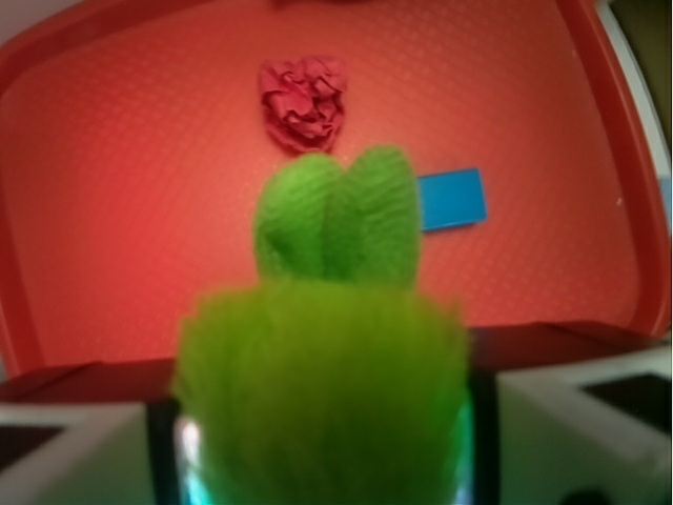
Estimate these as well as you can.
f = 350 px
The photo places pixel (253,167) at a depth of 20.5 centimeters.
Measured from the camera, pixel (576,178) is 20.3 centimeters away.
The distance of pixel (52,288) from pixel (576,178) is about 33.4 centimeters.
